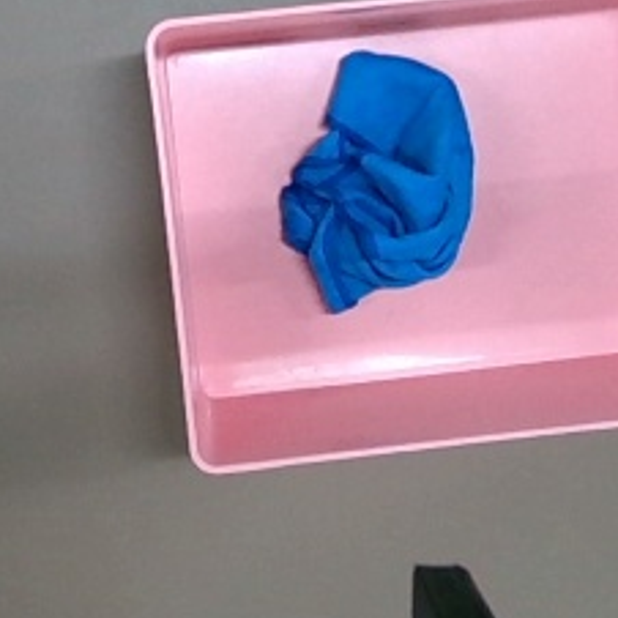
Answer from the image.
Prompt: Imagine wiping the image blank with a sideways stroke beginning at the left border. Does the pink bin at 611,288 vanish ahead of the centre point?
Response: no

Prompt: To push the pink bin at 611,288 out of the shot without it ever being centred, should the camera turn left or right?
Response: left

